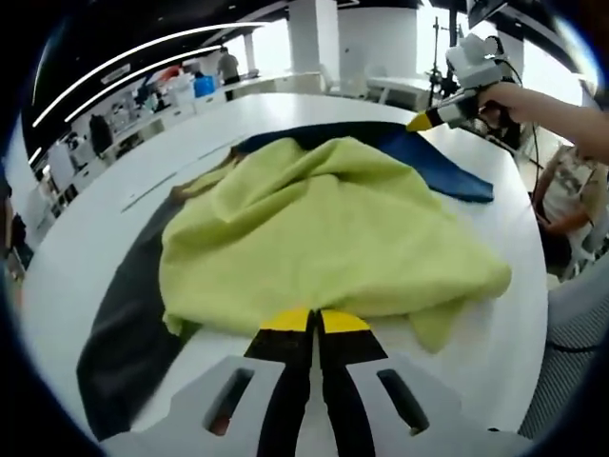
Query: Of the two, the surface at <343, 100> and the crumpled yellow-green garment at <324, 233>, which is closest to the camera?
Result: The crumpled yellow-green garment at <324, 233>
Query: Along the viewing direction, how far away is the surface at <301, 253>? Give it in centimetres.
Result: Roughly 14.6 cm
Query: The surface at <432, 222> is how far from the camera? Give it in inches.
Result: Roughly 6.1 in
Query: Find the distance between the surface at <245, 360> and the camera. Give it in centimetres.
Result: Roughly 6.2 cm
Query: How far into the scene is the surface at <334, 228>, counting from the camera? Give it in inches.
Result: Roughly 6.4 in
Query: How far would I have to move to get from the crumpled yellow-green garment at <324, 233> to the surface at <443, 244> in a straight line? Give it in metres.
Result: Roughly 0.097 m
